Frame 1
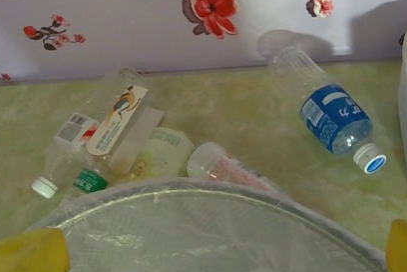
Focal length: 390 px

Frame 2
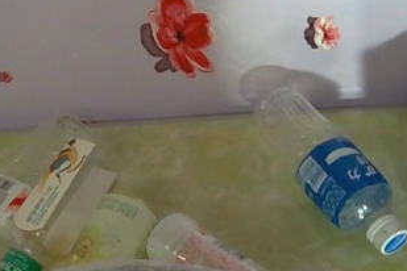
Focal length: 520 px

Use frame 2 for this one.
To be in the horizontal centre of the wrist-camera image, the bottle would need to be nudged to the left.
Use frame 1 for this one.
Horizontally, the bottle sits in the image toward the right.
